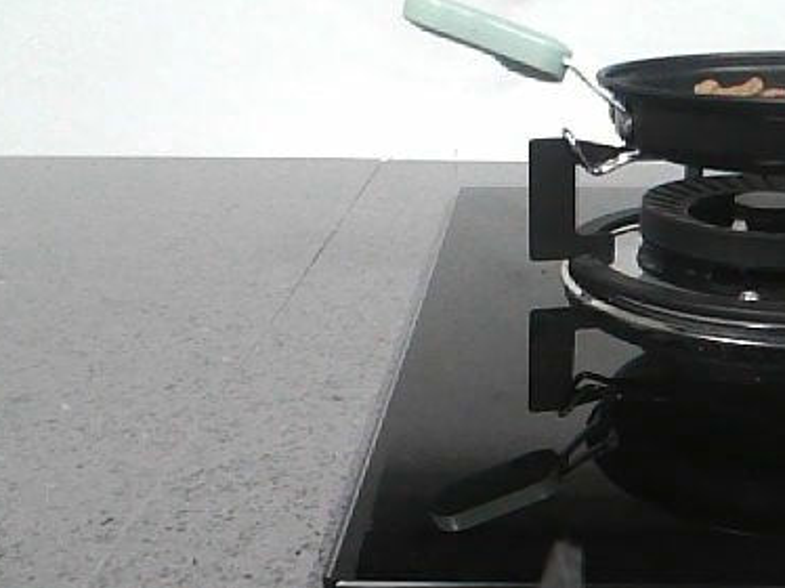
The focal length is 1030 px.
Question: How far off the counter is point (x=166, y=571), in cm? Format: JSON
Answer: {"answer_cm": 0.0}

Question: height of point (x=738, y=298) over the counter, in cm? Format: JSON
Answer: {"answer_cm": 1.9}

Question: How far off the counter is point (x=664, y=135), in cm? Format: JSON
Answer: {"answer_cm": 7.7}

